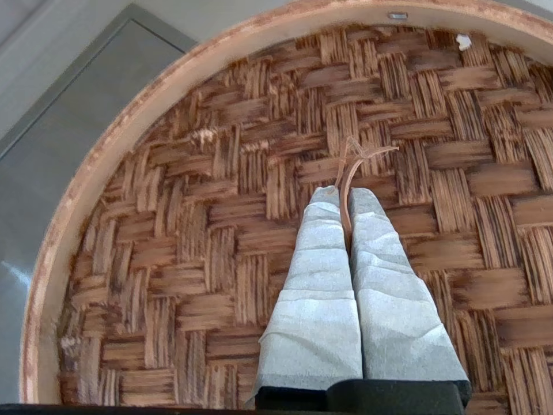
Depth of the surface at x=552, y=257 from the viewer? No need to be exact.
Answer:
6 in
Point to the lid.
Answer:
x=489, y=172
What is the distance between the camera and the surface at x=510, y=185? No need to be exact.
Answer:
6 in
